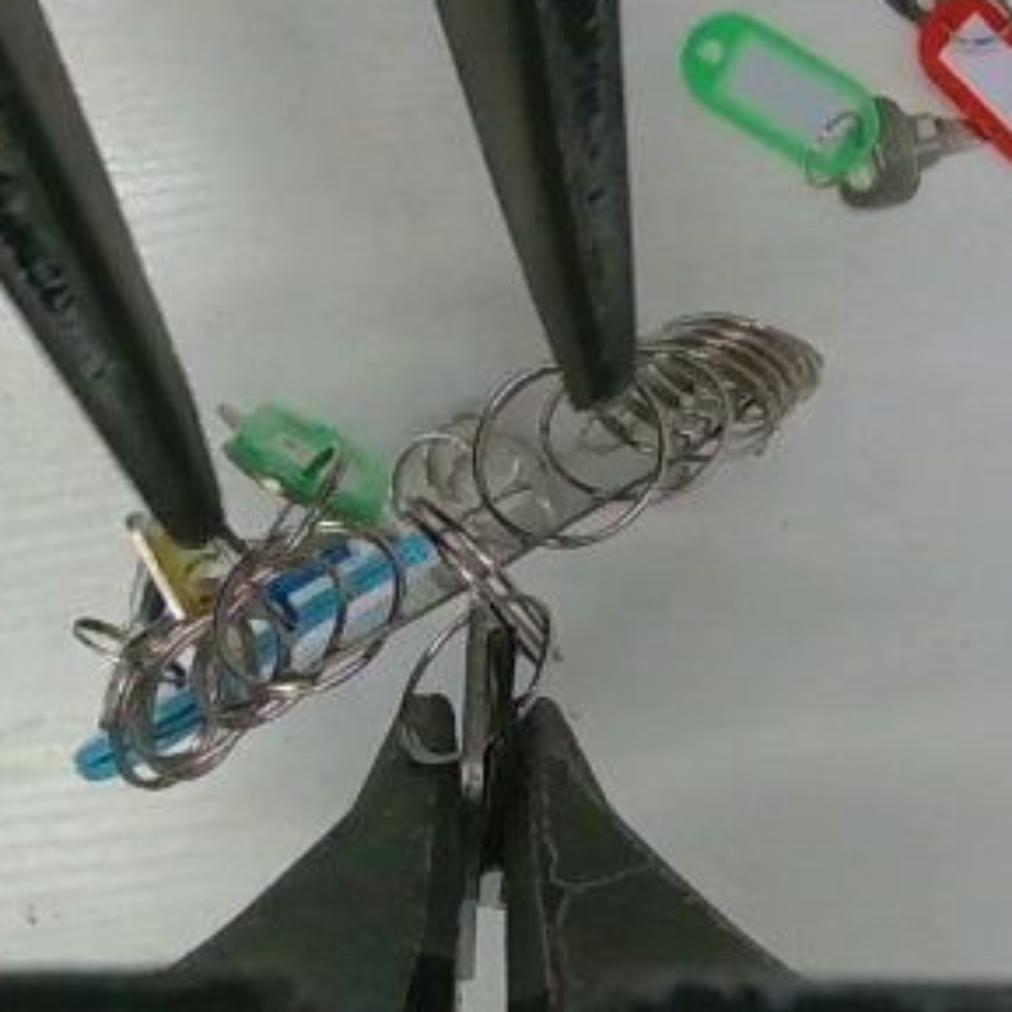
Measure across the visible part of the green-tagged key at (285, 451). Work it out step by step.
Real size ≈ 3.8 cm
Opposite edges: (226, 422), (383, 500)
Size in pixels = √((383 - 226)² + (500 - 422)²) = 175 px
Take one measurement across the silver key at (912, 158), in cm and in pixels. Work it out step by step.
Real size ≈ 2.2 cm
Opposite edges: (894, 204), (930, 117)
Size in pixels = √((930 - 894)² + (204 - 117)²) = 94 px
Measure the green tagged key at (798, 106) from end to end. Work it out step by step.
Real size ≈ 4.9 cm
Opposite edges: (689, 42), (873, 150)
Size in pixels = √((873 - 689)² + (150 - 42)²) = 213 px
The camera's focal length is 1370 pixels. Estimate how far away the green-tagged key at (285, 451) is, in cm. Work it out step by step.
Depth = focal length · real size / size in pixels = 1370 · 3.8 / 175 = 29.7 cm
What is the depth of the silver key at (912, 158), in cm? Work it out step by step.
Depth = focal length · real size / size in pixels = 1370 · 2.2 / 94 = 32.1 cm
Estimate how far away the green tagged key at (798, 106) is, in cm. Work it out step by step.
Depth = focal length · real size / size in pixels = 1370 · 4.9 / 213 = 31.5 cm
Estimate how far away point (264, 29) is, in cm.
29.7
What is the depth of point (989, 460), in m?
0.320
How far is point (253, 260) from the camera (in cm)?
30.0
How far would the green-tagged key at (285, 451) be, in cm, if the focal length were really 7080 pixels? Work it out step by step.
Depth = focal length · real size / size in pixels = 7080 · 3.8 / 175 = 153.7 cm
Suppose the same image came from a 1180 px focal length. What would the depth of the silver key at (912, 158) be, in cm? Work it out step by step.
Depth = focal length · real size / size in pixels = 1180 · 2.2 / 94 = 27.6 cm
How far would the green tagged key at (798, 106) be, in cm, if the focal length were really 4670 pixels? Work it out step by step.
Depth = focal length · real size / size in pixels = 4670 · 4.9 / 213 = 107.4 cm
